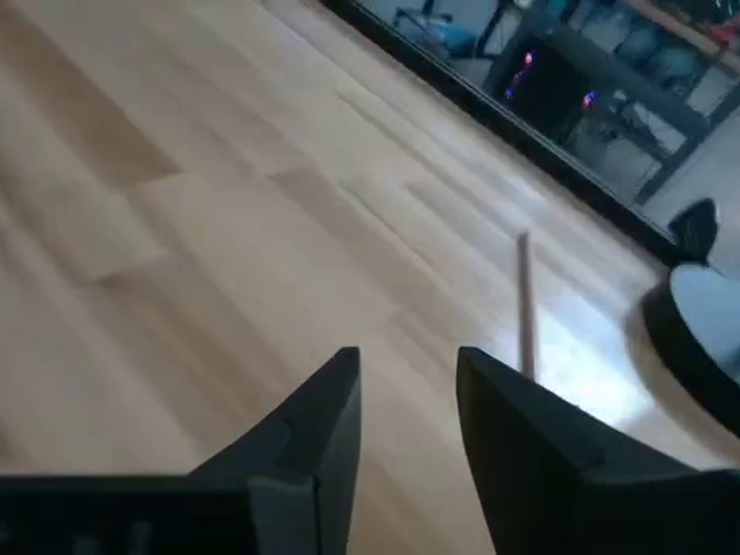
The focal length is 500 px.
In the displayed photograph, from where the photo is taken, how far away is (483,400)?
87mm

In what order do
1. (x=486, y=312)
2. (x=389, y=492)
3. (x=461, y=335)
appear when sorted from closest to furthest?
(x=389, y=492) < (x=461, y=335) < (x=486, y=312)

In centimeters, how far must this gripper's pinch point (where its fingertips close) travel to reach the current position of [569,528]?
5.2

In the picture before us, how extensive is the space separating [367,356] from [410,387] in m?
0.026

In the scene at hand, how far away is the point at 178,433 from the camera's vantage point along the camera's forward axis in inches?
7.32

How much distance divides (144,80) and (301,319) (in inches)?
8.77

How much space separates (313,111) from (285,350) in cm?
24.3

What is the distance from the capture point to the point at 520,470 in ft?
0.239

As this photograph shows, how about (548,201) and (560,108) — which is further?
(560,108)

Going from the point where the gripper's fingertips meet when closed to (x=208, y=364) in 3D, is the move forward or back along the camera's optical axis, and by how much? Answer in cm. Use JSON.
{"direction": "forward", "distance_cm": 10.2}

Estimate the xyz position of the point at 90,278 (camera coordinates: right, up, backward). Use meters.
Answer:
(-0.123, 0.000, -0.219)

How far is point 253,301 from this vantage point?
0.244m

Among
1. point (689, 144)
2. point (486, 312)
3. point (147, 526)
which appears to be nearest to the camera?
point (147, 526)

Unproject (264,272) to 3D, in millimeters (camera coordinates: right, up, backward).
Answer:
(-55, 3, -261)

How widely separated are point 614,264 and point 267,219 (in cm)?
29.0

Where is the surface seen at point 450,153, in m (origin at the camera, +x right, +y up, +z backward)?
(0.072, 0.110, -0.447)

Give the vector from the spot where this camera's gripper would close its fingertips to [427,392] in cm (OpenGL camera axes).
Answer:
(1.8, -3.7, -13.6)

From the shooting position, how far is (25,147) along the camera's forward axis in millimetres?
260

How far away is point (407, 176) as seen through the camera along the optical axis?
1.274 feet

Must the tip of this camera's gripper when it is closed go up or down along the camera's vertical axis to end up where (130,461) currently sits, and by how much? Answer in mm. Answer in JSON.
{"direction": "down", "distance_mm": 45}

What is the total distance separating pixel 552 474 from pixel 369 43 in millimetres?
585

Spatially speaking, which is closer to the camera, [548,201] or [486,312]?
[486,312]

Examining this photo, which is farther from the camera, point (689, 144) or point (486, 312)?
point (689, 144)

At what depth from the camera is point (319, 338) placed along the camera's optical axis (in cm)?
24.4

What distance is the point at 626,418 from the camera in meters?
0.286

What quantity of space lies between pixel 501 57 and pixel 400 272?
2891 mm

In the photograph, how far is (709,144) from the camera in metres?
3.003
